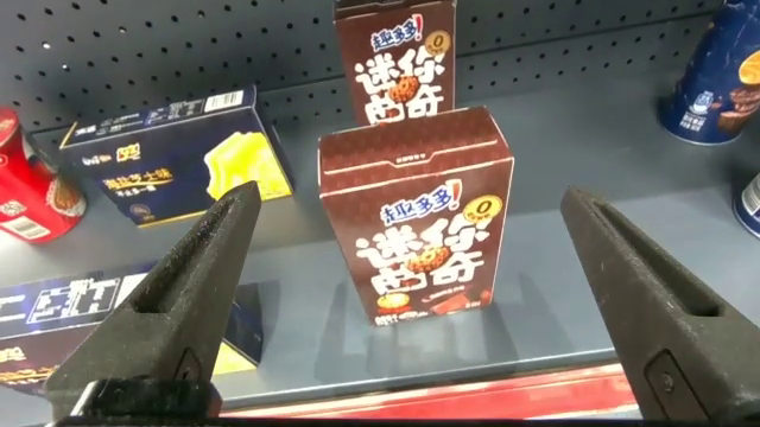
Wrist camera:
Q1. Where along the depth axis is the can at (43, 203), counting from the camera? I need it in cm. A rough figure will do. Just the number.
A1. 36

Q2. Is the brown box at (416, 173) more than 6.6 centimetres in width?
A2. yes

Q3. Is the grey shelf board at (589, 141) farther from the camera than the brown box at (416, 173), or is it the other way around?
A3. grey shelf board

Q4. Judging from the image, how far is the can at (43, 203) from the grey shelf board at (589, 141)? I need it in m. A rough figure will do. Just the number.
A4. 0.52

